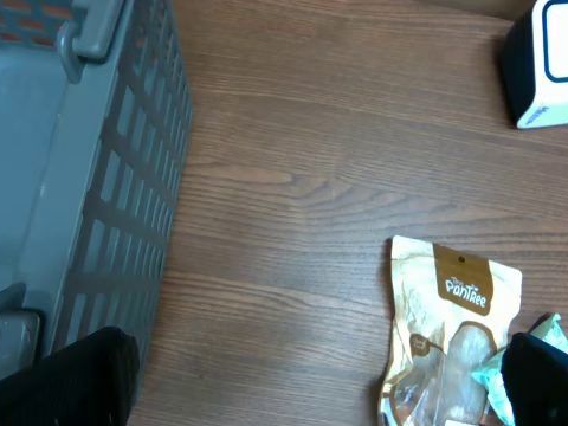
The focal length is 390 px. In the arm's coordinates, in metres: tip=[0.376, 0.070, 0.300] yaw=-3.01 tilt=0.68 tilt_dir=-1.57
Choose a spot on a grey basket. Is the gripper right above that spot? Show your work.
Grey basket: pixel (92, 124)
Going straight down, the gripper lands at: (284, 312)
Gap right in the picture ~ -0.082 m
Gap up in the picture ~ 0.077 m
Picture right, in the arm's axes = (cos(yaw), sin(yaw)) = (cos(-3.01), sin(-3.01)) = (-0.991, -0.131)
Picture up, in the arm's axes = (-sin(yaw), cos(yaw)) = (0.131, -0.991)
Move = gap right * picture right + gap up * picture up = -0.082 * (-0.991, -0.131) + 0.077 * (0.131, -0.991) = (0.091, -0.066) m
Target = tip + move = (0.376, 0.070) + (0.091, -0.066) = (0.467, 0.004) m
Distance to move = sqrt(0.091**2 + (-0.066)**2) = 0.112 m
Lined up (within 0.02 m)? 0.112 >= 0.02, so no
